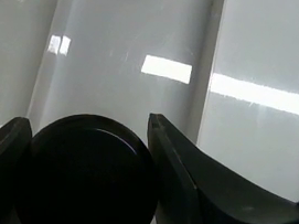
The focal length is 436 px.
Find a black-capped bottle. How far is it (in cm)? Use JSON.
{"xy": [85, 204], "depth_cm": 12.2}
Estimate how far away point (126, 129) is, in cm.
13.1
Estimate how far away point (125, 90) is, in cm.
23.8
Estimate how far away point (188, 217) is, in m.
0.079
